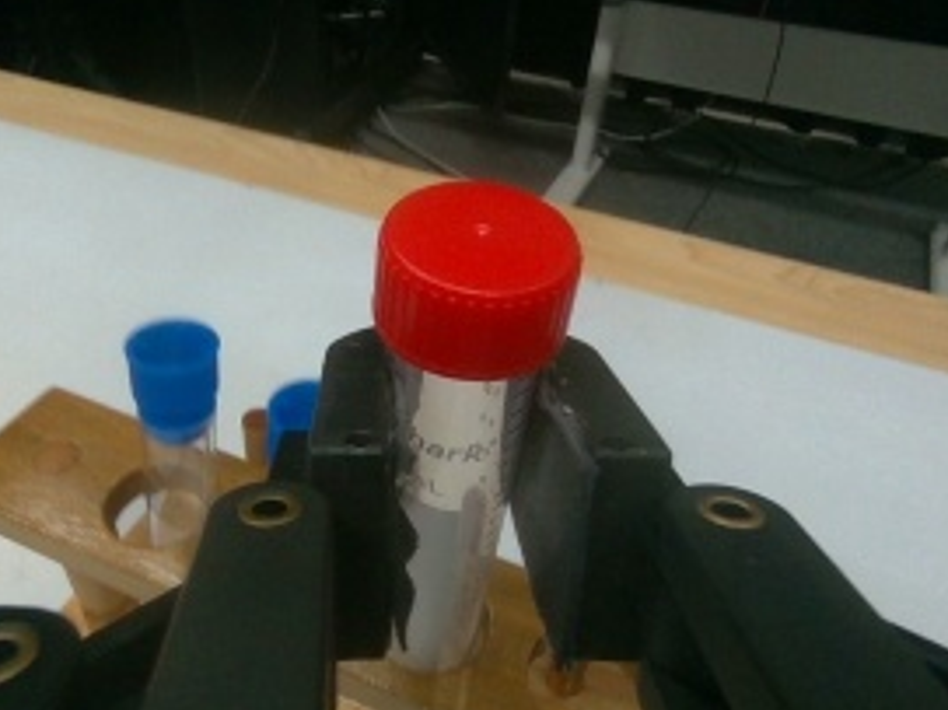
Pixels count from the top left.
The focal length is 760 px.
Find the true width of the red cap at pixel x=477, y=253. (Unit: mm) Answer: 17 mm
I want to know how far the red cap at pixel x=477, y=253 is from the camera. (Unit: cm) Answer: 6.5 cm
